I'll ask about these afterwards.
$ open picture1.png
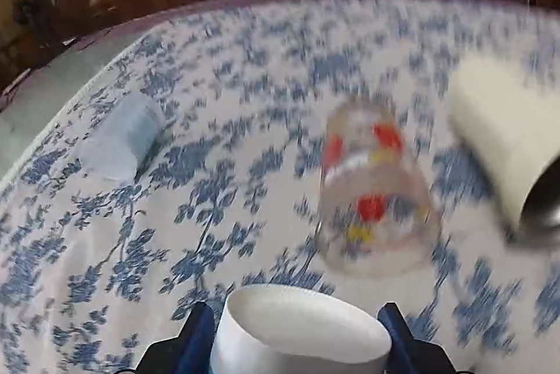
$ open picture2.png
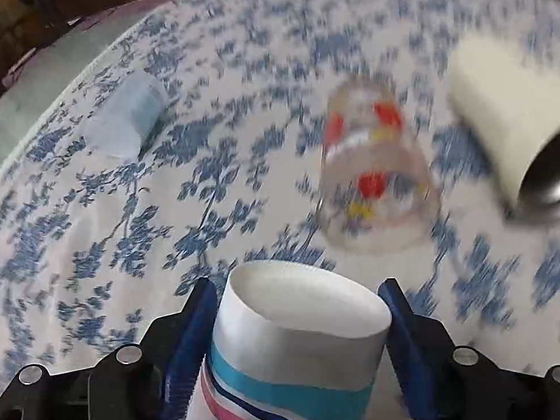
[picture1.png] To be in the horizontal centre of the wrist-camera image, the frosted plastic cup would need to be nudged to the left.
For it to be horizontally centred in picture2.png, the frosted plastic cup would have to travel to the left.
